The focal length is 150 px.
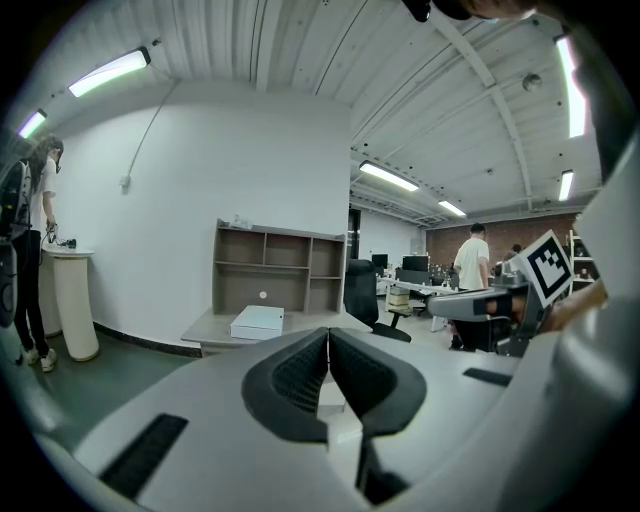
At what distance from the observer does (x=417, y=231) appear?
16.675ft

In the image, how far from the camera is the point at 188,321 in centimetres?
83.6

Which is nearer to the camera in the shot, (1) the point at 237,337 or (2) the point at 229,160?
(1) the point at 237,337

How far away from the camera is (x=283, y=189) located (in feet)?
3.586

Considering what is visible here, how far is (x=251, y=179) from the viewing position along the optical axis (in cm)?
100.5

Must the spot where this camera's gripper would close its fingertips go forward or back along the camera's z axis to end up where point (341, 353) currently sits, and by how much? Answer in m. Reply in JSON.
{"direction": "back", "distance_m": 0.022}

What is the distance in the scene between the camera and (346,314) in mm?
1105

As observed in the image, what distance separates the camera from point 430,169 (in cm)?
228.1

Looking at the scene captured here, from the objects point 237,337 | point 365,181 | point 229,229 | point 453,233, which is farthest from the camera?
point 453,233

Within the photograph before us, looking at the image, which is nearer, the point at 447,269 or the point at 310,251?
the point at 310,251

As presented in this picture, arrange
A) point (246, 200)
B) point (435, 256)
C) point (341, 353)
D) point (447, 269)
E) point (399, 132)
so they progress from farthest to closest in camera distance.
point (435, 256) > point (447, 269) > point (399, 132) > point (246, 200) > point (341, 353)

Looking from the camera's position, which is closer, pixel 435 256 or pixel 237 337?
pixel 237 337

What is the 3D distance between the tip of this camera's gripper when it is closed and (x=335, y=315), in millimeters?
1049

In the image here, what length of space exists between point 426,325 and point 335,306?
95.54 inches

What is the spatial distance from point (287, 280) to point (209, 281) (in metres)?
0.566

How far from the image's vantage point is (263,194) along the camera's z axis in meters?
1.040

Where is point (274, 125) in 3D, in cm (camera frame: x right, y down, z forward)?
(-42.0, -113.6, 104.5)

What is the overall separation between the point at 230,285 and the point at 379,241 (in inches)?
174.46

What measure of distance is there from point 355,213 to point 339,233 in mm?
3338

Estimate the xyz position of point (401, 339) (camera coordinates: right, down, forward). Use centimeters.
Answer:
(70.6, 75.6, 116.4)

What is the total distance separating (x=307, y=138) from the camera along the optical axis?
1155 mm

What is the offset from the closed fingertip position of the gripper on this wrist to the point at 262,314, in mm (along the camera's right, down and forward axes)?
(-359, 292, 705)

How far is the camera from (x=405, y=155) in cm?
208.6

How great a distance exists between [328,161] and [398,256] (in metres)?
4.556

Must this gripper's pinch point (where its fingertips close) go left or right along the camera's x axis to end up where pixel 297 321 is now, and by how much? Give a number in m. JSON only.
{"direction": "left", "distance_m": 0.169}

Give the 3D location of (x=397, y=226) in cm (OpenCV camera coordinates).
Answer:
(260.6, -101.0, 490.4)

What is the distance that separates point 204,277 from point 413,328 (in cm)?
306.7
